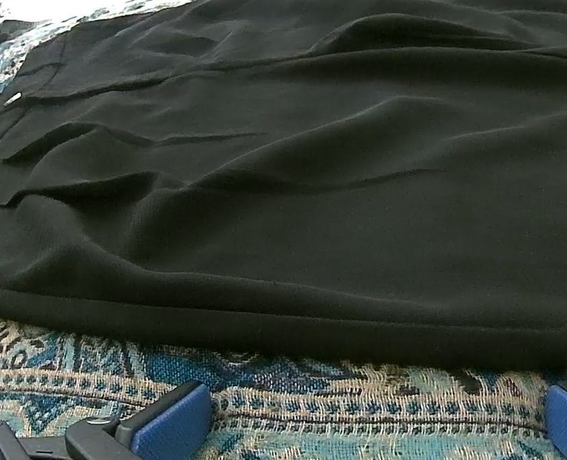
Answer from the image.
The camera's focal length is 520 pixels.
the surface at (145, 286) / the surface at (124, 138) distance:
12.6 cm
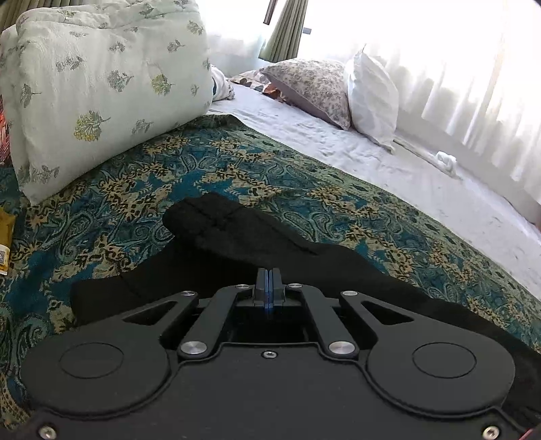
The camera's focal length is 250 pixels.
the surface at (437, 148) / the surface at (197, 85) distance:
142.1 cm
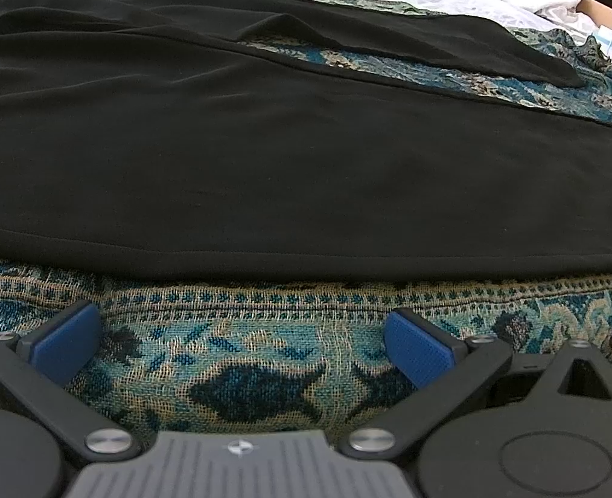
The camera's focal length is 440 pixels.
the surface at (25, 64) / the surface at (603, 338) distance:
39.1 cm
